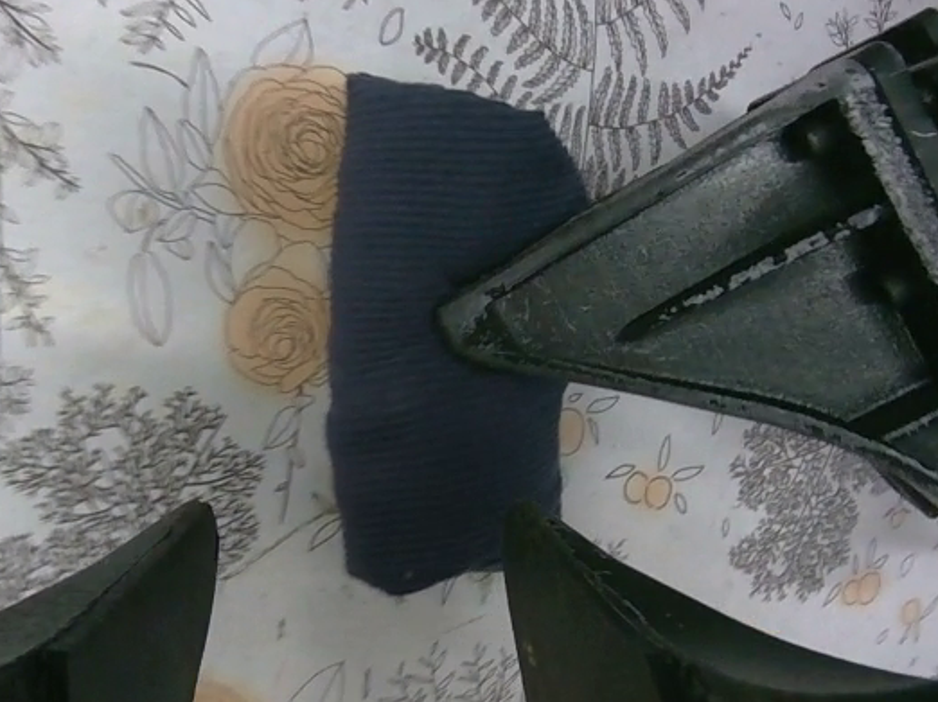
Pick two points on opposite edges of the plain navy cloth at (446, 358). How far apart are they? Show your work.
Physical size ≈ 9.9 cm
Endpoints: (426, 585), (471, 95)
Apparent size = √((471 - 426)² + (585 - 95)²) = 492 px
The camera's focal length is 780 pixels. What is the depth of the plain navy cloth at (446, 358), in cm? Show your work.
Distance from the camera = focal length × physical size / apparent size = 780 × 9.9 / 492 = 15.7 cm
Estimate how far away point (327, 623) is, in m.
0.196
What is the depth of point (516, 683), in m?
0.217
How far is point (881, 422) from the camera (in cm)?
14.3
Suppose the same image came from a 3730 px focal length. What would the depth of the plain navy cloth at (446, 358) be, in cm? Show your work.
Distance from the camera = focal length × physical size / apparent size = 3730 × 9.9 / 492 = 75.1 cm
